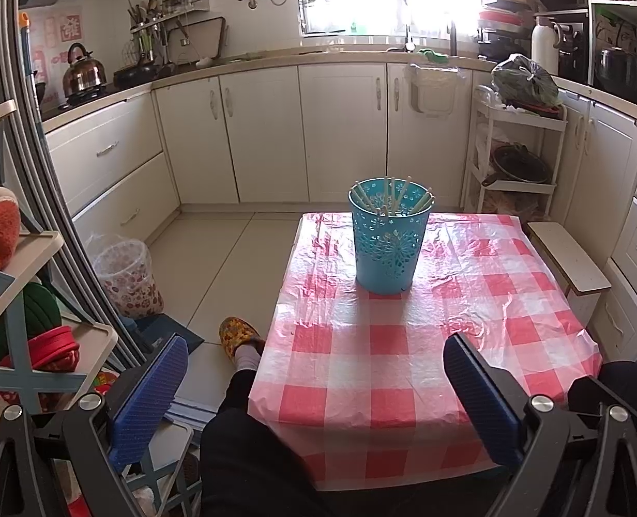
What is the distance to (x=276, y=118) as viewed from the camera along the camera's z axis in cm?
130.0

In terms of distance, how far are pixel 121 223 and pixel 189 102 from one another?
0.65m

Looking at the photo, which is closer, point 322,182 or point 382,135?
point 382,135

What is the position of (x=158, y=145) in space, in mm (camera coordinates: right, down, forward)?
(-809, -565, 1395)

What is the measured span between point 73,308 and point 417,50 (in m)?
1.83

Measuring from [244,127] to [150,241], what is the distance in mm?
727

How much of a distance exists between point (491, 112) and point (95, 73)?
1723 millimetres

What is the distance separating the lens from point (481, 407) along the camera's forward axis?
0.08 metres

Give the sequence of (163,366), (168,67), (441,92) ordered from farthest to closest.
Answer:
(168,67), (441,92), (163,366)

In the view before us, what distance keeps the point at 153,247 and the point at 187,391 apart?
2.871 ft

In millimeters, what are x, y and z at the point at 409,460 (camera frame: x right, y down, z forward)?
(124, 277, 356)

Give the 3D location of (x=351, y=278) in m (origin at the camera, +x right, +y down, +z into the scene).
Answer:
(0.059, 0.035, 0.557)

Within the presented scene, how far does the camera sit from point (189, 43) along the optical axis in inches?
56.77

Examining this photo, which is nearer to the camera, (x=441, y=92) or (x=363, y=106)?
(x=441, y=92)

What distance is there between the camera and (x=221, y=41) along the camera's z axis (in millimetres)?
1477

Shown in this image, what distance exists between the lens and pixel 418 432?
333 millimetres

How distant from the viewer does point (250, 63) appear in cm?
115.2

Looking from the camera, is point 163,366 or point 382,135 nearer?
point 163,366

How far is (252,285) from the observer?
1217 millimetres

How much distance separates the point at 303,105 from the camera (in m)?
1.25

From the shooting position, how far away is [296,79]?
1.18 meters

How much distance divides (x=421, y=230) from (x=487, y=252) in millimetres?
238

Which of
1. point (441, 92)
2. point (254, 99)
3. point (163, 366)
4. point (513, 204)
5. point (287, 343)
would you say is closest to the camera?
point (163, 366)
